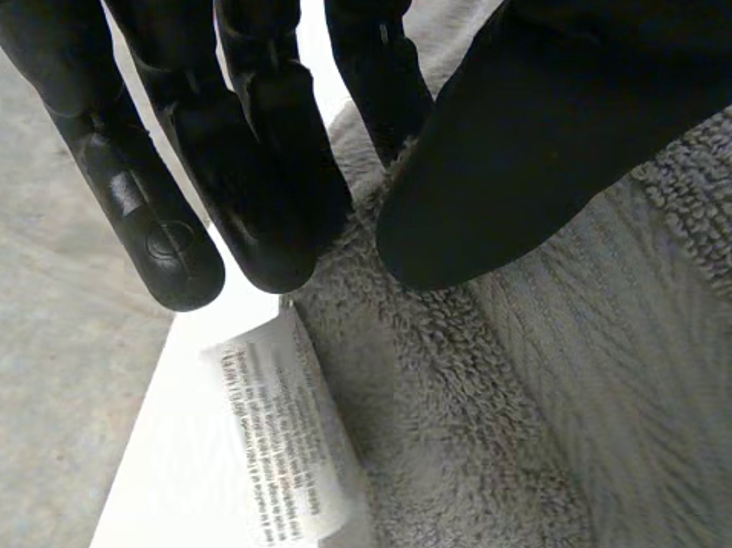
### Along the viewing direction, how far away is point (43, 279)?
roughly 519 mm

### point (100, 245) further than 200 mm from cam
yes

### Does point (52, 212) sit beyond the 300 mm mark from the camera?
yes

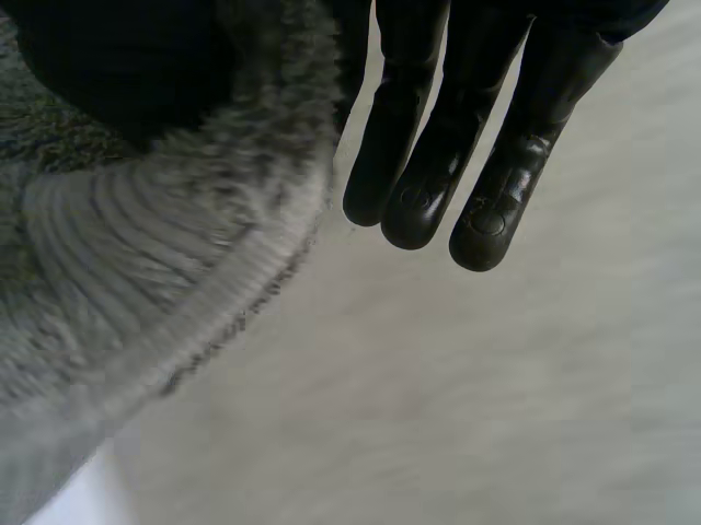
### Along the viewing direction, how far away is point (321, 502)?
roughly 560 mm

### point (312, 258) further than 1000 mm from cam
no

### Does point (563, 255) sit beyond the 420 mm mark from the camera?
yes

